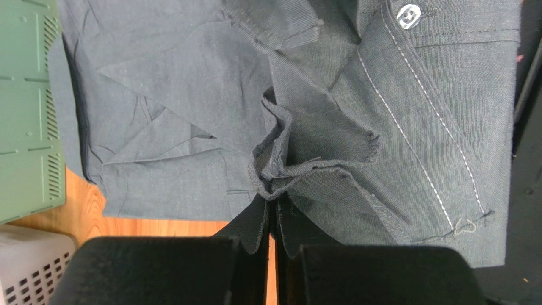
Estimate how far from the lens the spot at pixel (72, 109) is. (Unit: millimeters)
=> 305 mm
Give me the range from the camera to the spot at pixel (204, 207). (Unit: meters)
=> 0.280 m
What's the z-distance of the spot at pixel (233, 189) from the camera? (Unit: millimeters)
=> 266 mm
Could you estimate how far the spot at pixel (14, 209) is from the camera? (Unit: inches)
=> 12.5 in
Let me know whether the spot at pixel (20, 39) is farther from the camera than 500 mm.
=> no
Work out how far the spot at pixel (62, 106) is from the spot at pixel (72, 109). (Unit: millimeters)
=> 17 mm
